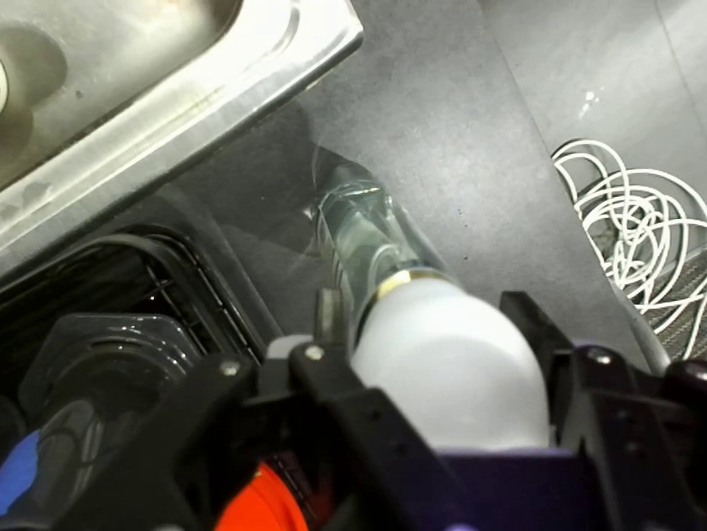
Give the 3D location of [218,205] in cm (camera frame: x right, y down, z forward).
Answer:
(-8.1, -3.6, 32.1)

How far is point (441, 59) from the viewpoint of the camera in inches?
12.17

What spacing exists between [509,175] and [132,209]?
0.229 metres

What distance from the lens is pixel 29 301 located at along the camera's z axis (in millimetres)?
282

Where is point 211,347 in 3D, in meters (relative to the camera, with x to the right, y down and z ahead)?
(-0.079, 0.046, 0.297)

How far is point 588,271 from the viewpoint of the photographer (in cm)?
36.6

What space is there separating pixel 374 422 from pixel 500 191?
27.2 centimetres

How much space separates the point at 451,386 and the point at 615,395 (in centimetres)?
3.4

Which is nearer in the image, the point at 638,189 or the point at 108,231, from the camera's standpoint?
the point at 108,231

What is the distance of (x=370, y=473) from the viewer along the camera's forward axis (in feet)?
0.266

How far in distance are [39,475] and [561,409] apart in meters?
0.174

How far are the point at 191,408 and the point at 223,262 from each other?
240 millimetres

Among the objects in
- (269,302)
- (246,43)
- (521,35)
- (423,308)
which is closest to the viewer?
(423,308)

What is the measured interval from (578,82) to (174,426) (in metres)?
1.311

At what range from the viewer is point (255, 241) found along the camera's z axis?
0.331 metres

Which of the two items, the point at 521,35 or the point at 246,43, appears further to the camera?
the point at 521,35

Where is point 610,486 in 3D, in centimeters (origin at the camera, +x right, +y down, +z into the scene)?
(3.6, 3.1, 7.8)

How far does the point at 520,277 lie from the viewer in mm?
362

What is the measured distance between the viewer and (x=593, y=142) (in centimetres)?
125.8

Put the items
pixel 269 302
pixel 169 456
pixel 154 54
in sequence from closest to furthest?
pixel 169 456, pixel 269 302, pixel 154 54

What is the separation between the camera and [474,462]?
0.306 ft

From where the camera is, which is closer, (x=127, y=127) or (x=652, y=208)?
(x=127, y=127)

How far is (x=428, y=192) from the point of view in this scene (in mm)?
334
